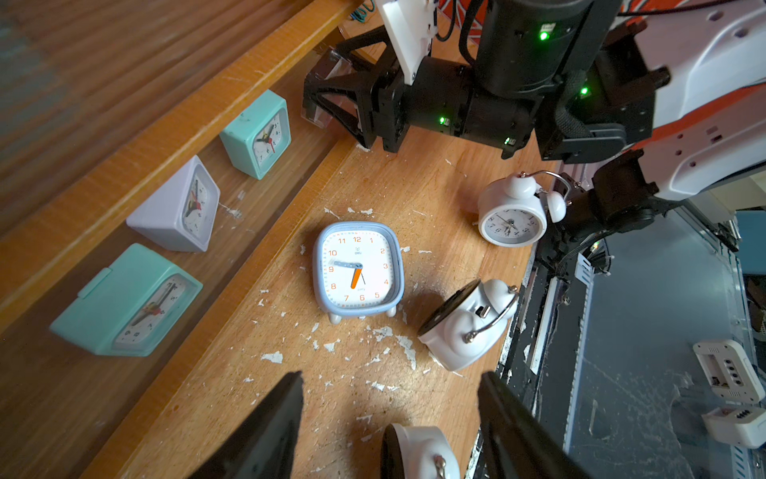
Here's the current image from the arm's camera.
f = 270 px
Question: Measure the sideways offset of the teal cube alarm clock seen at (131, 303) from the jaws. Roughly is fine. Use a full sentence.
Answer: Seen from the wrist camera, the teal cube alarm clock seen at (131, 303) is offset from the fingertips by 16 cm left.

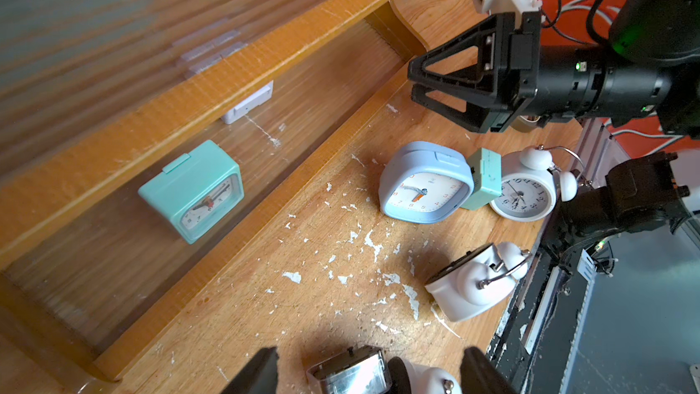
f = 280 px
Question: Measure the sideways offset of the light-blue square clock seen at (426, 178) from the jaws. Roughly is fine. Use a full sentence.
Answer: Seen from the wrist camera, the light-blue square clock seen at (426, 178) is offset from the fingertips by 6 cm right.

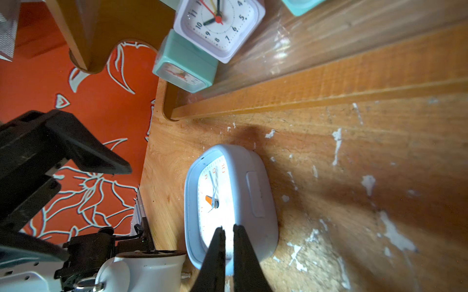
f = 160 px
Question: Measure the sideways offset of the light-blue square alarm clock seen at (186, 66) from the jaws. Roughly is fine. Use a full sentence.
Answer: Seen from the wrist camera, the light-blue square alarm clock seen at (186, 66) is offset from the fingertips by 5 cm left.

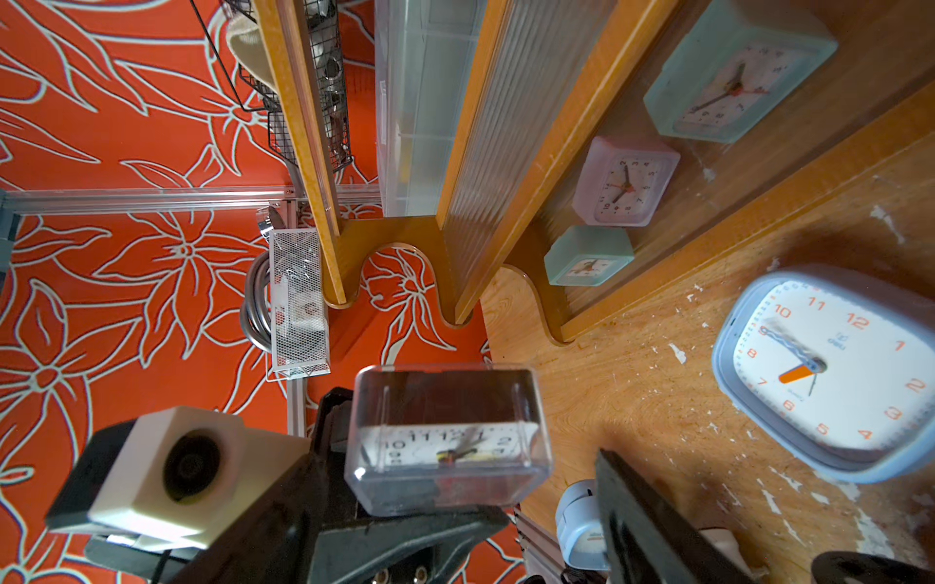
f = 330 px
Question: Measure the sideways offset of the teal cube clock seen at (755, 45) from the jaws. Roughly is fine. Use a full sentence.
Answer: Seen from the wrist camera, the teal cube clock seen at (755, 45) is offset from the fingertips by 15 cm right.

